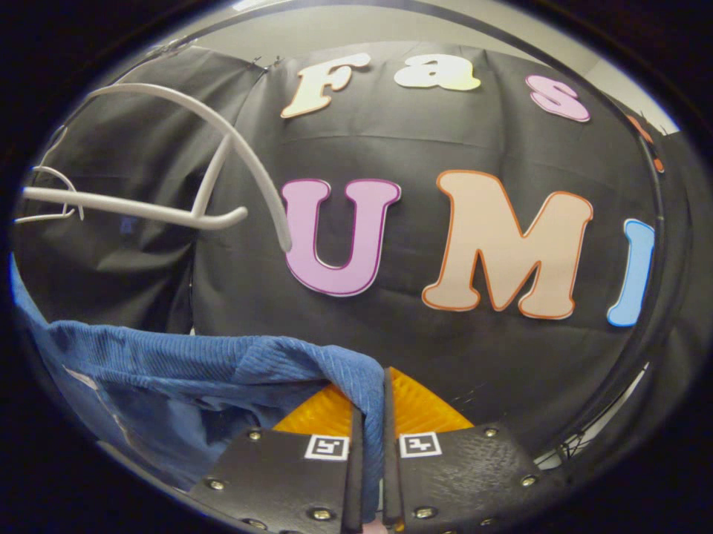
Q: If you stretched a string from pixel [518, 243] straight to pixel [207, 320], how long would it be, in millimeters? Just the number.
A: 910
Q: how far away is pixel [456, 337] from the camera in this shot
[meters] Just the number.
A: 0.440
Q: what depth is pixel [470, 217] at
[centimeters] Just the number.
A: 39.8
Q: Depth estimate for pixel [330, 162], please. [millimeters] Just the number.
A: 509
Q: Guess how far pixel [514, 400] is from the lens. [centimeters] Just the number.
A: 38.8
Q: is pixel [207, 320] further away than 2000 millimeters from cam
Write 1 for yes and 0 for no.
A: 0
